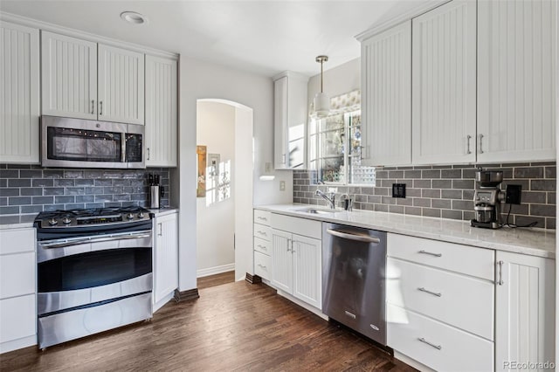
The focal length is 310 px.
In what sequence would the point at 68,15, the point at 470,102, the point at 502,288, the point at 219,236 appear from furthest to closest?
the point at 219,236 > the point at 68,15 > the point at 470,102 > the point at 502,288

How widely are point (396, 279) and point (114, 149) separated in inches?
103

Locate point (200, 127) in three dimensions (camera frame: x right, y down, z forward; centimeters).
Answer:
(-109, -81, 420)

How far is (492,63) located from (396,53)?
2.37ft

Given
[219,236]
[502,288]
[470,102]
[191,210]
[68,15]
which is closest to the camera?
[502,288]

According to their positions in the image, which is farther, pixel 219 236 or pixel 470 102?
pixel 219 236

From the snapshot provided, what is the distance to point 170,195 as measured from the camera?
11.1ft

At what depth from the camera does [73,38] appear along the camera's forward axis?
2645mm

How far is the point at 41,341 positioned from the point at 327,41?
334 cm

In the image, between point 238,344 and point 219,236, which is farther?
point 219,236

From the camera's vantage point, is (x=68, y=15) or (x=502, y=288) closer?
(x=502, y=288)

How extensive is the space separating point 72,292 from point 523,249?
299cm

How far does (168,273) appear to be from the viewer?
3.03 m

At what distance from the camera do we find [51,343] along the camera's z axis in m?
2.30

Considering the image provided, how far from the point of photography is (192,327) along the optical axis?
258 cm

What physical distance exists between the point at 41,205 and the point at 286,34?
2656 mm

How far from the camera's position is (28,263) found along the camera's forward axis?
226cm

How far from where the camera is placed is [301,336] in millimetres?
2445

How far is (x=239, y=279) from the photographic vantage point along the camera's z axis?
388cm

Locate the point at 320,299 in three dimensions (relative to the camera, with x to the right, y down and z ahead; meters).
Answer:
(0.36, 0.99, 2.68)

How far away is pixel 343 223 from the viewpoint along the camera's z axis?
242cm

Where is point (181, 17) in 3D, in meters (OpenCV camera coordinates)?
(-0.77, -1.31, 2.39)

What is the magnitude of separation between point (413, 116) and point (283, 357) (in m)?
2.01
